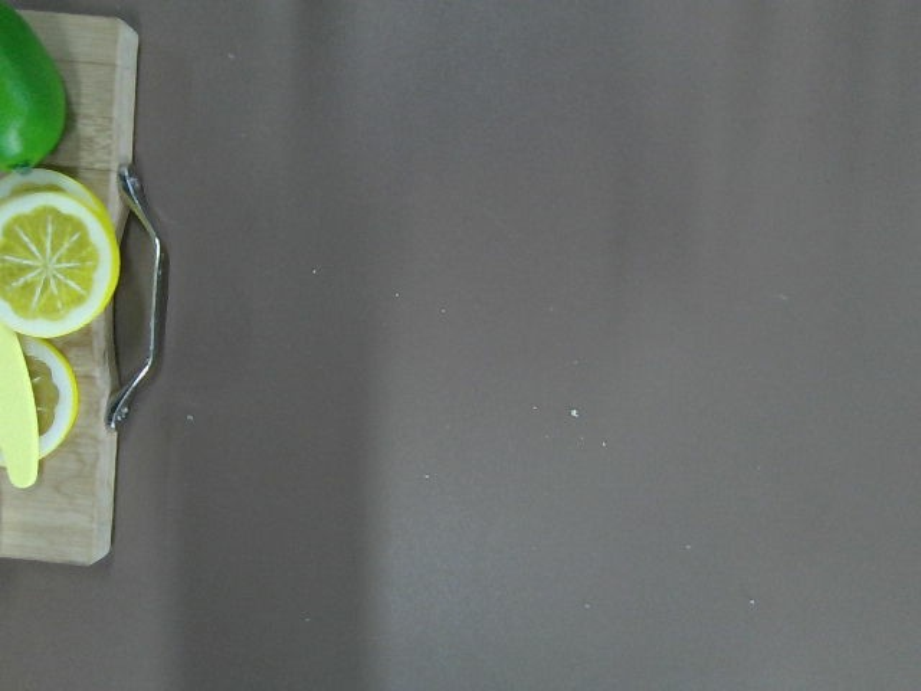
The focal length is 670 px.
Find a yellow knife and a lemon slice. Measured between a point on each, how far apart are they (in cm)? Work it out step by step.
Yellow knife: pixel (17, 399), depth ≈ 28.2 cm
Lemon slice: pixel (59, 251), depth ≈ 27.2 cm
Offset across the image ≈ 6.6 cm
Depth offset = 28.2 - 27.2 = 1.0 cm
Straight-line distance = √(offset across the image² + depth offset²) = √(6.6² + 1.0²) = 6.7 cm
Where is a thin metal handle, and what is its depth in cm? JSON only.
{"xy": [130, 183], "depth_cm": 29.2}
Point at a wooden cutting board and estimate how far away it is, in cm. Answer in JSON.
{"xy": [59, 518], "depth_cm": 29.5}
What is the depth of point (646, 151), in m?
0.30
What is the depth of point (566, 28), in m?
0.30
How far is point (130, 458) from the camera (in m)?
0.31
